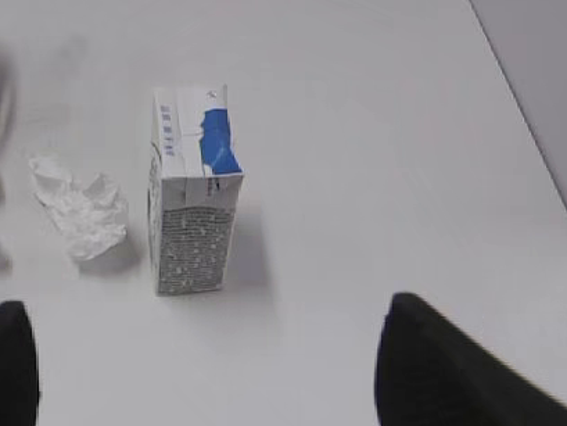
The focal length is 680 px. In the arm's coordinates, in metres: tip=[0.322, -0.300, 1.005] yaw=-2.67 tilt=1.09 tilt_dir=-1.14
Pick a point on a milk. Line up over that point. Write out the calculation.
Milk: pixel (192, 194)
Where the gripper would land: below the picture
Gap right in the picture ≈ 0.006 m
Gap up in the picture ≈ 0.150 m
Picture right, in the arm's axes = (cos(yaw), sin(yaw)) = (cos(-2.67), sin(-2.67)) = (-0.891, -0.454)
Picture up, in the arm's axes = (-sin(yaw), cos(yaw)) = (0.454, -0.891)
Move = gap right × picture right + gap up × picture up = 0.006 × (-0.891, -0.454) + 0.150 × (0.454, -0.891) = (0.063, -0.136) m
Goal = tip + move = (0.322, -0.300) + (0.063, -0.136) = (0.385, -0.436) m
Distance to move = √(0.063² + (-0.136)²) = 0.150 m
Lined up before the move (within 0.02 m)? 0.150 ≥ 0.02, so no
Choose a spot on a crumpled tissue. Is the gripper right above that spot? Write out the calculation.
Crumpled tissue: pixel (81, 207)
Where the gripper would land: below the picture
Gap right in the picture ≈ -0.054 m
Gap up in the picture ≈ 0.191 m
Picture right, in the arm's axes = (cos(yaw), sin(yaw)) = (cos(-2.67), sin(-2.67)) = (-0.891, -0.454)
Picture up, in the arm's axes = (-sin(yaw), cos(yaw)) = (0.454, -0.891)
Move = gap right × picture right + gap up × picture up = -0.054 × (-0.891, -0.454) + 0.191 × (0.454, -0.891) = (0.135, -0.146) m
Goal = tip + move = (0.322, -0.300) + (0.135, -0.146) = (0.457, -0.446) m
Distance to move = √(0.135² + (-0.146)²) = 0.199 m
Lined up (within 0.02 m)? 0.199 ≥ 0.02, so no
